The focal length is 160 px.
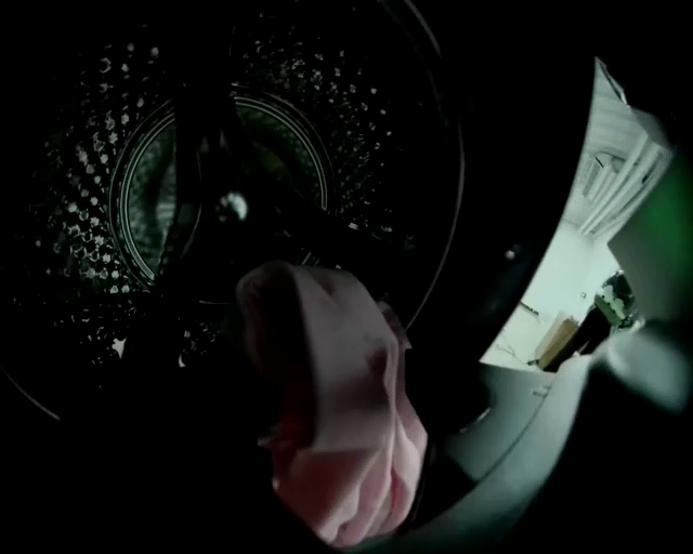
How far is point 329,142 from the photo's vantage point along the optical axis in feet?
1.055

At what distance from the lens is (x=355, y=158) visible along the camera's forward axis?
0.996 feet

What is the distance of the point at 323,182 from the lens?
419 mm

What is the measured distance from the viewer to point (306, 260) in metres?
0.487

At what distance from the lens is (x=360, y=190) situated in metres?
0.340

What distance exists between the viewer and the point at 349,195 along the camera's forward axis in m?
0.375

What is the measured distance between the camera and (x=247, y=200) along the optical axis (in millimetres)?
340
